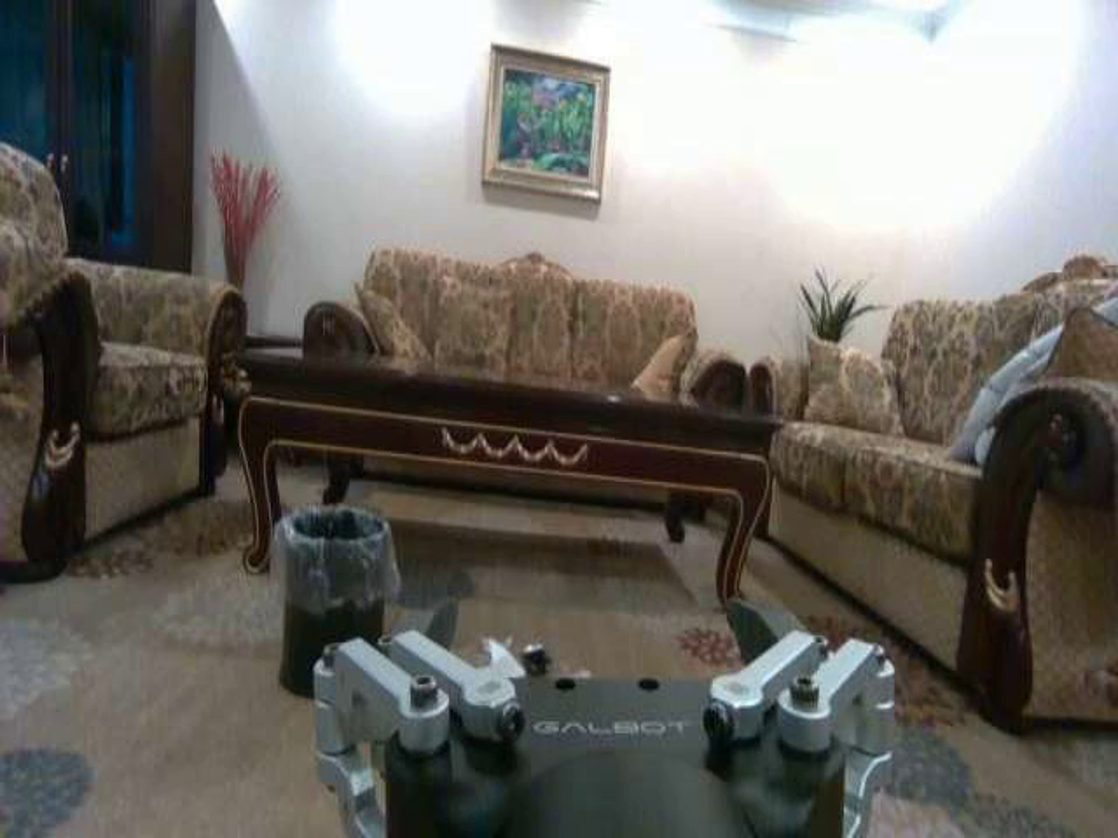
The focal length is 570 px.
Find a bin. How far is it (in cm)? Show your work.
Location: (334, 585)
Edges: (283, 601), (393, 598)
Span in the image = √((393 - 283)² + (601 - 598)²) = 110 px
Real span ≈ 22.1 cm
Depth = focal length · real span / span in the image = 570 · 22.1 / 110 = 114.5 cm
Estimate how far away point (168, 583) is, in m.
1.56
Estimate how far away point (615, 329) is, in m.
3.42
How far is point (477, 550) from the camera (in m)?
2.10
